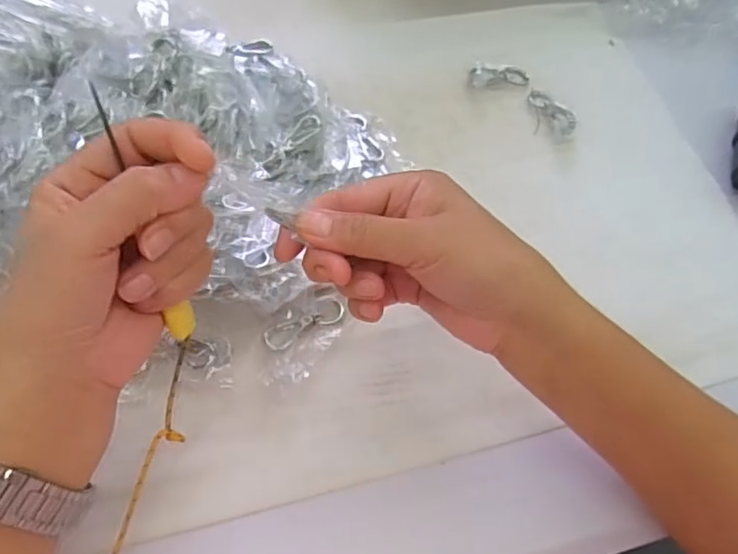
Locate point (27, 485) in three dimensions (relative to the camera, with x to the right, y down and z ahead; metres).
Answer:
(-0.148, 0.091, 0.254)

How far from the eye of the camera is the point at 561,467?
33.4cm

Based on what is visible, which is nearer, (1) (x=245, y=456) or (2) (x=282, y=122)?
(1) (x=245, y=456)

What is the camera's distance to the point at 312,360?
366 millimetres

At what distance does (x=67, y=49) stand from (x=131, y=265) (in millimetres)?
272

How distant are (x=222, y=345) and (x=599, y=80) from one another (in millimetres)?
398

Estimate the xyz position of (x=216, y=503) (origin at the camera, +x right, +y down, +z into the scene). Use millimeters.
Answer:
(-86, 128, 328)

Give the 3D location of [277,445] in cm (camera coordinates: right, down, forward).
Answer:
(-5.5, 10.0, 34.4)

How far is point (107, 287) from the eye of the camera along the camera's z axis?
26.7cm

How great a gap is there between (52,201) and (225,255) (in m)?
0.109

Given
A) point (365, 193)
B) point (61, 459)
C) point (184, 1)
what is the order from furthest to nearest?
point (184, 1) > point (365, 193) > point (61, 459)

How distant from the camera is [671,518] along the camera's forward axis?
31.3 cm

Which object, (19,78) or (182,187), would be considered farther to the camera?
(19,78)

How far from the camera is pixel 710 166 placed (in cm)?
47.0

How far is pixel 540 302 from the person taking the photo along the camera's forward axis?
0.894 ft

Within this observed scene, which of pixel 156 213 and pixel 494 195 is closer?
pixel 156 213

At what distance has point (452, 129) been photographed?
0.475 metres

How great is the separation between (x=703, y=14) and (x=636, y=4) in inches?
3.33

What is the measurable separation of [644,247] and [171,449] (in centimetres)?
35.4

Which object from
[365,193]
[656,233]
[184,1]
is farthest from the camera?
[184,1]

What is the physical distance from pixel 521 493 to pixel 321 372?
14.0cm

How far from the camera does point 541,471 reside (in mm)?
335

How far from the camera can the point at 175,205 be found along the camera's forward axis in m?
0.270
